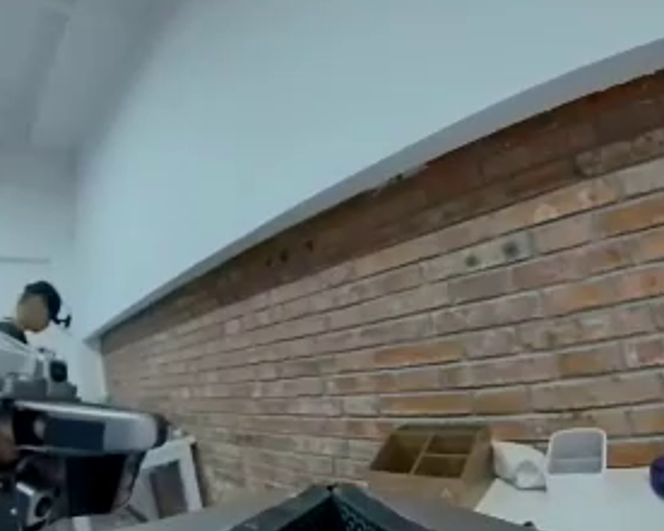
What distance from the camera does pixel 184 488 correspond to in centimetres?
136.3

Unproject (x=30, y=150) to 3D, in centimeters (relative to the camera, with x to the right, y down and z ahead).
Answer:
(-266.1, -110.4, 264.2)

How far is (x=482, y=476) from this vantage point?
0.53 m

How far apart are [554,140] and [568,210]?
0.453 ft

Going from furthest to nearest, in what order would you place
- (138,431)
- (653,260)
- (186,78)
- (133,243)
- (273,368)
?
(133,243)
(186,78)
(273,368)
(653,260)
(138,431)

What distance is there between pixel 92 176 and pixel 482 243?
2.75m

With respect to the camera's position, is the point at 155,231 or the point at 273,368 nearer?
the point at 273,368

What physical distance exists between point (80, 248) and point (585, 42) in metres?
3.22

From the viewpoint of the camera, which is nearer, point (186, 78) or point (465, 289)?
point (465, 289)

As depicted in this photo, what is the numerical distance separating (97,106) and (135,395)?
2.20 metres

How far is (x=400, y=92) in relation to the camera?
709mm

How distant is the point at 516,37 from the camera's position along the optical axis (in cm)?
55.4

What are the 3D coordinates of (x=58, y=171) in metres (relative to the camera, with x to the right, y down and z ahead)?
(-2.427, -0.902, 2.785)

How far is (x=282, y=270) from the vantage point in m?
1.10

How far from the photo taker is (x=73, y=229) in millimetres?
2773

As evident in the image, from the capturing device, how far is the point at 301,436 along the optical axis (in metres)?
1.00

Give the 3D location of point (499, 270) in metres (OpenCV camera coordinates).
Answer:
(0.328, 0.005, 0.682)

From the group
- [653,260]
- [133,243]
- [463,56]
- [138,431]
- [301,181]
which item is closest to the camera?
[138,431]

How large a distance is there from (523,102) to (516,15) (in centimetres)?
16.4

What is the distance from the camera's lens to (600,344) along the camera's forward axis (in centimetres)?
54.5

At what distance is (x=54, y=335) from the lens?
2450 millimetres

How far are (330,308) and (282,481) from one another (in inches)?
24.03

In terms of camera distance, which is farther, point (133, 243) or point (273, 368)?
point (133, 243)
